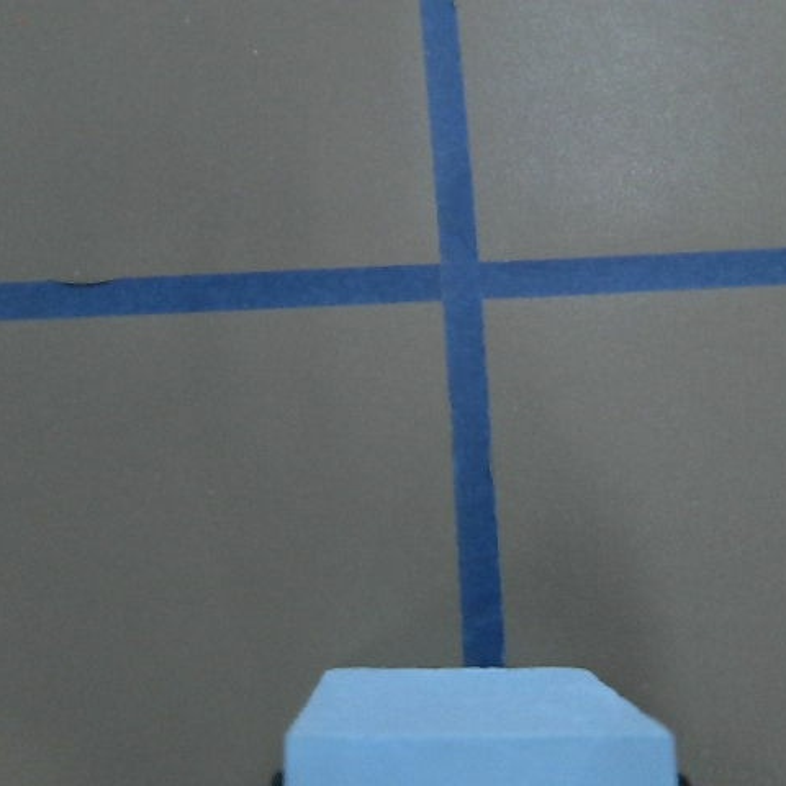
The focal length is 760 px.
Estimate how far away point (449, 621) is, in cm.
17.9
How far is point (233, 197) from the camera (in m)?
0.20
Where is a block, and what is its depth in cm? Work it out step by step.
Position in the image: (375, 727)
Endpoints: (290, 727), (664, 727)
Span in the image = 664 - 290 = 374 px
Actual span ≈ 6.0 cm
Depth = focal length · actual span / span in the image = 760 · 6.0 / 374 = 12.2 cm
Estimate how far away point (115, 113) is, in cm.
20.4
